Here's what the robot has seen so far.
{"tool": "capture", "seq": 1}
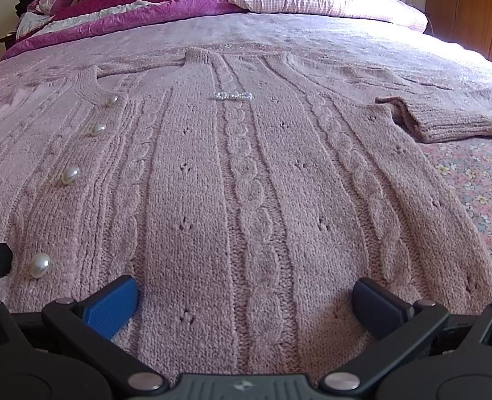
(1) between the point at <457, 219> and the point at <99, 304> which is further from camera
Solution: point at <457, 219>
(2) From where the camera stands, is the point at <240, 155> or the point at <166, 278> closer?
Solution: point at <166, 278>
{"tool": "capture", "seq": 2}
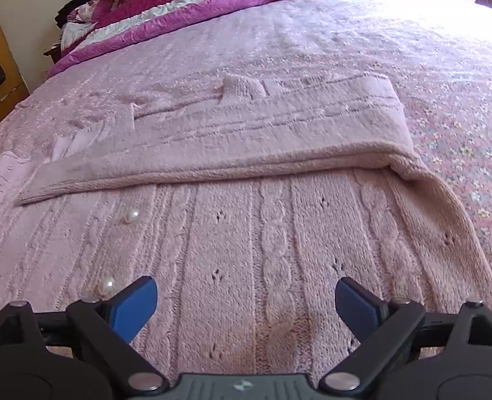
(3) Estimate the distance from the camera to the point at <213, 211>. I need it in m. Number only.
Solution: 0.24
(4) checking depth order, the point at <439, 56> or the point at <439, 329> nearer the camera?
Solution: point at <439, 329>
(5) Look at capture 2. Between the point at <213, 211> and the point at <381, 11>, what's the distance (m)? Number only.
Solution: 0.80
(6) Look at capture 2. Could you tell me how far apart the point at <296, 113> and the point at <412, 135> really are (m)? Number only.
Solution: 0.11
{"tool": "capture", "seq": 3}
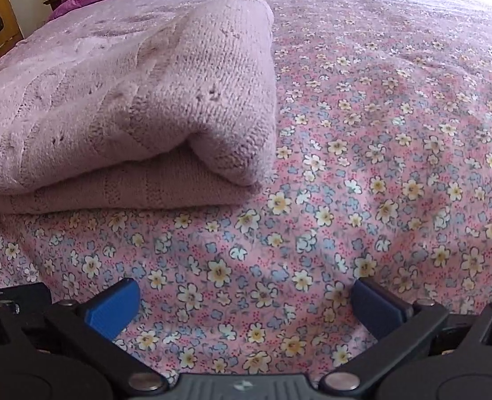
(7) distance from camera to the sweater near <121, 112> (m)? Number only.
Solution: 0.14
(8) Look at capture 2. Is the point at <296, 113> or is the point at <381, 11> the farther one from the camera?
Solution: point at <381, 11>
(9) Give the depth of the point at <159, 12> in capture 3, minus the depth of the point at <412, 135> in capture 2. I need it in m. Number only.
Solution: 0.23
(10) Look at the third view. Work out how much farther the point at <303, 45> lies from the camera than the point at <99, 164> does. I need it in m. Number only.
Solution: 0.11
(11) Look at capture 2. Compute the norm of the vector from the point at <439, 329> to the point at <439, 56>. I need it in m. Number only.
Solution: 0.48
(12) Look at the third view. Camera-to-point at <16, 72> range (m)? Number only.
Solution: 0.20
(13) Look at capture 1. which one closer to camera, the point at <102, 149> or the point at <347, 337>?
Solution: point at <347, 337>
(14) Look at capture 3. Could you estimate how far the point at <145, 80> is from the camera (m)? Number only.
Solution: 0.15
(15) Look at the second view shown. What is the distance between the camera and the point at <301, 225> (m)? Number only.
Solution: 0.22
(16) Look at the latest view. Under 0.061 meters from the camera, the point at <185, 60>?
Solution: No
